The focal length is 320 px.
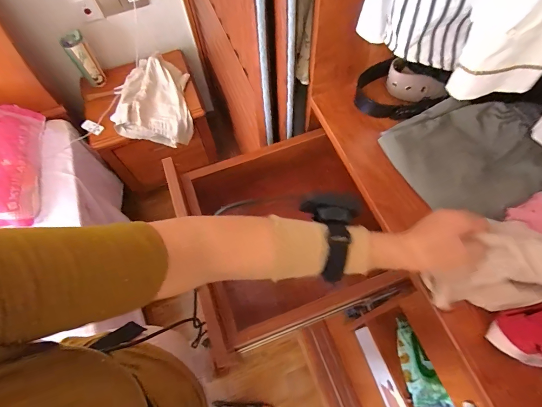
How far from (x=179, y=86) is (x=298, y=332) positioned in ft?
3.222

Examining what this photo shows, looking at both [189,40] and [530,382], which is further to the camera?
[189,40]

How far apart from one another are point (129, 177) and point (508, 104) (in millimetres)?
1147

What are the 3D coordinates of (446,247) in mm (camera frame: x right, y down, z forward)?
(191, 47, 345)

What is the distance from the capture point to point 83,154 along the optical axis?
3.430 feet

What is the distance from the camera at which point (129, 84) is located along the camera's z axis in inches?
43.46

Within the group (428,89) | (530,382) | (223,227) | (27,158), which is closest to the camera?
(223,227)

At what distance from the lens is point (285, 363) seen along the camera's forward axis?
1.166 meters

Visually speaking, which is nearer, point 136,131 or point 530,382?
point 530,382

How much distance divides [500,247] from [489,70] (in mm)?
209

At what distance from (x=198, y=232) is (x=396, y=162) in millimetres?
323

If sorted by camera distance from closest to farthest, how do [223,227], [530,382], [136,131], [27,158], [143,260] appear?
[143,260] → [223,227] → [530,382] → [27,158] → [136,131]

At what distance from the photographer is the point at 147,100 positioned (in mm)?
1055

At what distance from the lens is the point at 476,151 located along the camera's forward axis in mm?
465

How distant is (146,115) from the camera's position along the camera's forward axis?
1039mm

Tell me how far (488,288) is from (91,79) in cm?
120.0

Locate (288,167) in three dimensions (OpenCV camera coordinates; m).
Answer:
(0.033, -0.069, 0.612)

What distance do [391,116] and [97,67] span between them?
3.150ft

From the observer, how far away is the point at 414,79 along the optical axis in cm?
51.3

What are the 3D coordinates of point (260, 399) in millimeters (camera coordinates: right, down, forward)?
(-38, 700, 1140)

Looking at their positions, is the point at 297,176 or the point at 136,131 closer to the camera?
the point at 297,176

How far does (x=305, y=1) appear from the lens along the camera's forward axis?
16.66 inches

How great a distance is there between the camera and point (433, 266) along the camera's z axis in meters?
0.351
